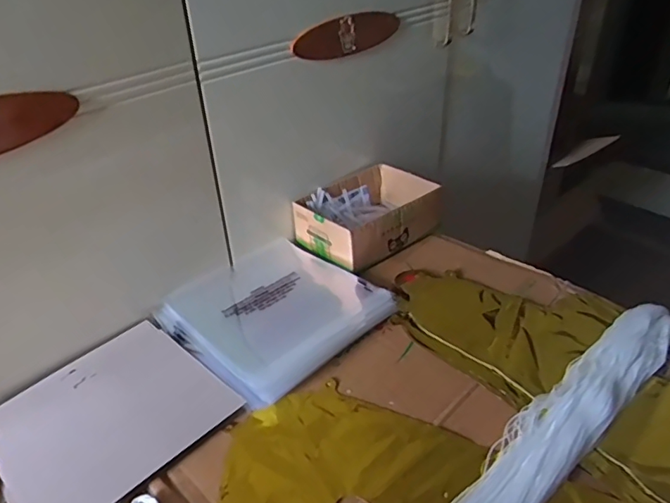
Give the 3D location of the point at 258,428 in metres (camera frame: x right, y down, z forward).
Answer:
(-0.074, 0.172, 0.500)

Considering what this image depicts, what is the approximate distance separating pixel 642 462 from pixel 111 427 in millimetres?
500

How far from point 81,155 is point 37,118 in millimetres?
129

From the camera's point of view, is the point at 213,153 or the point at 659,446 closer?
the point at 659,446

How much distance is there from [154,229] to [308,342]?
0.797 ft

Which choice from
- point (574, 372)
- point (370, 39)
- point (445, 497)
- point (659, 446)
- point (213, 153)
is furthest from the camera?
point (370, 39)

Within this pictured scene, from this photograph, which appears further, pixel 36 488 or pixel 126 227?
pixel 126 227

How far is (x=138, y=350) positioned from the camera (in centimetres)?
58.7

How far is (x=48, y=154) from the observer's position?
567 millimetres

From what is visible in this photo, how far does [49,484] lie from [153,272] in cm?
27.3

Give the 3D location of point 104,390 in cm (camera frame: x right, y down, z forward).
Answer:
(-24.3, 14.7, 54.1)

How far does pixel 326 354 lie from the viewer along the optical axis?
59.0 centimetres

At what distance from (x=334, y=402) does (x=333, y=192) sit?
0.364 metres

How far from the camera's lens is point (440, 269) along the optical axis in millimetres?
728

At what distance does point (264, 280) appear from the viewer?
0.729 metres

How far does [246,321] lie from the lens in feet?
1.994

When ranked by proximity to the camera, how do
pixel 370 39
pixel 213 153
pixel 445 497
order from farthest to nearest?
pixel 370 39, pixel 213 153, pixel 445 497

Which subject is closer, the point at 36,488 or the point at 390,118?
the point at 36,488

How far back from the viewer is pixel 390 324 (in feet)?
2.046

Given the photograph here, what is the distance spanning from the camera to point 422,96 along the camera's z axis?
0.911 m

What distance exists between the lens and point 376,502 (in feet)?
1.425

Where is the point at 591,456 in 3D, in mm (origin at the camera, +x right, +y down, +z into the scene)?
(233, 186, 472)

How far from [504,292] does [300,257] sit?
0.948 ft
